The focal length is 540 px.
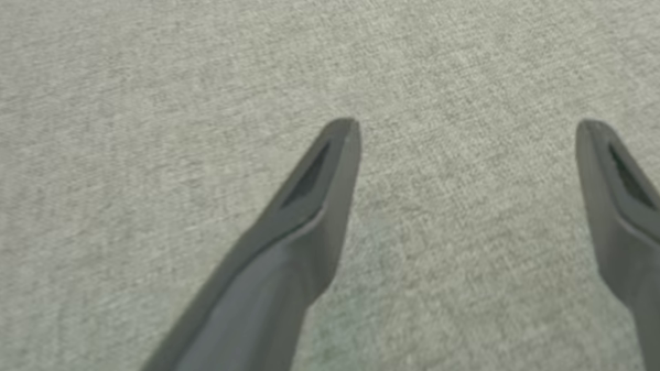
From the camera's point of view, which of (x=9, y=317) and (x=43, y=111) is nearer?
(x=9, y=317)

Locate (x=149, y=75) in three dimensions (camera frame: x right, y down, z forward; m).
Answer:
(-0.049, -0.031, 0.162)

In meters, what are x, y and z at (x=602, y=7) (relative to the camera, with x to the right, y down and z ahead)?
(0.083, -0.055, 0.148)

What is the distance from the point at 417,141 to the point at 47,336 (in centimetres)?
8.2

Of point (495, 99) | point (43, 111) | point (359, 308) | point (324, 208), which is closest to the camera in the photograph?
point (324, 208)

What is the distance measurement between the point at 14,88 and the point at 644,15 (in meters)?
0.184

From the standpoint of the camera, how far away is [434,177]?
12.1 centimetres

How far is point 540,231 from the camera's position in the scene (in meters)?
0.108

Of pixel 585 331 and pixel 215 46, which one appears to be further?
pixel 215 46

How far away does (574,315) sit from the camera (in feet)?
0.318

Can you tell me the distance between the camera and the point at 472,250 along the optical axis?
0.109 m

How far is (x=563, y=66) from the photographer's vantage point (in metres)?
0.135

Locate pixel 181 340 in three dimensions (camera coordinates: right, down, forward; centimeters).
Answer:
(-1.6, 1.7, 6.9)

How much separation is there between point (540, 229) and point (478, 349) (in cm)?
2.8

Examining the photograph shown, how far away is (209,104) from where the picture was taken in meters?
0.150

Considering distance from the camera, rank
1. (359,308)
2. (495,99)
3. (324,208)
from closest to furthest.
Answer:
(324,208)
(359,308)
(495,99)

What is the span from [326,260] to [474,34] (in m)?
0.093

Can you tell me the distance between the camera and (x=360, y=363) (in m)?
0.101

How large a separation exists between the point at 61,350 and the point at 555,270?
0.094 m

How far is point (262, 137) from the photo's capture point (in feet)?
0.454

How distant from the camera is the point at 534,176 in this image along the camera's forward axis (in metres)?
0.116

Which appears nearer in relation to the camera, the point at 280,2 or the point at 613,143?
the point at 613,143

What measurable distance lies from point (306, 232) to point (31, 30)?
155mm
